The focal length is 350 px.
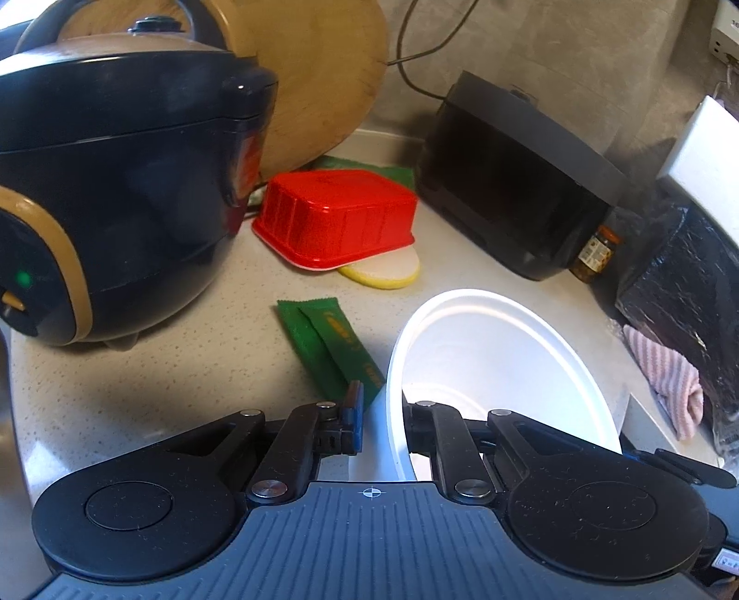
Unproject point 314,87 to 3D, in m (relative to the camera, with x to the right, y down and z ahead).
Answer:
(-0.064, -0.243, 0.323)

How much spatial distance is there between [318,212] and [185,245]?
147mm

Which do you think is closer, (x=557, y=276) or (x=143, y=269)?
(x=143, y=269)

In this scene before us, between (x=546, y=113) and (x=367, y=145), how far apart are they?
0.416m

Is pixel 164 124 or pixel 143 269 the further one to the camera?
pixel 143 269

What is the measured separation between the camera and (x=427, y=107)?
60.6 cm

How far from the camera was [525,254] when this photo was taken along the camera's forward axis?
1.524ft

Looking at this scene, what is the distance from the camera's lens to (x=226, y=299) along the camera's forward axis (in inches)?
10.41

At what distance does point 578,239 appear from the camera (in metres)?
0.440

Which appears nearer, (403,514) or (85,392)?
(403,514)

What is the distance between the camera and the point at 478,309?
0.171 metres

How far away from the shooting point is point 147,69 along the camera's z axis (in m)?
0.087

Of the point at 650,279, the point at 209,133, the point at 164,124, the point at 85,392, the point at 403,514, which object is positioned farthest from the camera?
the point at 650,279

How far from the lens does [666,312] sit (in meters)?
0.431

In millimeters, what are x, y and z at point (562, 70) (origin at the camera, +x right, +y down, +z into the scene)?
(416, -516, 536)

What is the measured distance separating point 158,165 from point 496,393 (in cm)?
20.9

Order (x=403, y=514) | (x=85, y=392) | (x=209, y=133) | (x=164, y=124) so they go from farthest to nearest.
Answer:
(x=85, y=392) → (x=209, y=133) → (x=164, y=124) → (x=403, y=514)

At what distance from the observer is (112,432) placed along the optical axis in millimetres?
154

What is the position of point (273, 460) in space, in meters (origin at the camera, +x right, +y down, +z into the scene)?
(-0.022, 0.034, 0.070)

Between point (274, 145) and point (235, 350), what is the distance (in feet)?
0.753

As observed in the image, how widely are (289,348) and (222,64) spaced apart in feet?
0.645

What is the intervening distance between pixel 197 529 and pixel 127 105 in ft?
0.454

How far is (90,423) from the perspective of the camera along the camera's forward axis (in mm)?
150
